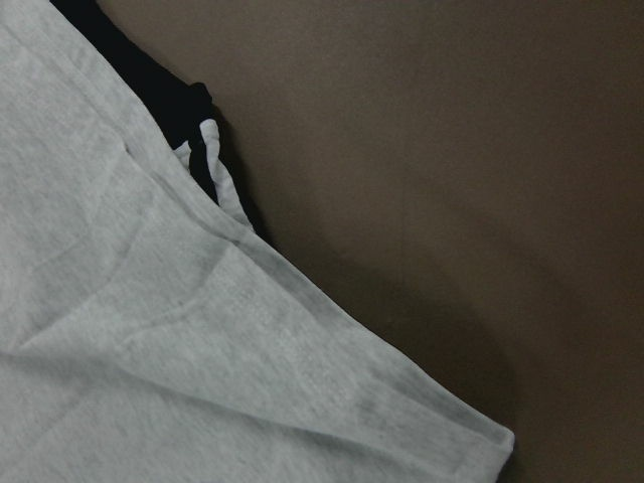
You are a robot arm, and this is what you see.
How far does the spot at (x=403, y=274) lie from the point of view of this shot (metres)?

0.197 metres

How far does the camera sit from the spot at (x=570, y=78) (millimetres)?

188 millimetres

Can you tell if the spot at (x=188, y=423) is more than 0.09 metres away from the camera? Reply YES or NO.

YES

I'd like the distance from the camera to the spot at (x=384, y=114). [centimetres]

20.5 centimetres

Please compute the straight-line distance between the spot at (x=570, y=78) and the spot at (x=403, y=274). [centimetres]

10.4 centimetres

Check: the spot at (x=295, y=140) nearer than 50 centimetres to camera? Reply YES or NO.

YES

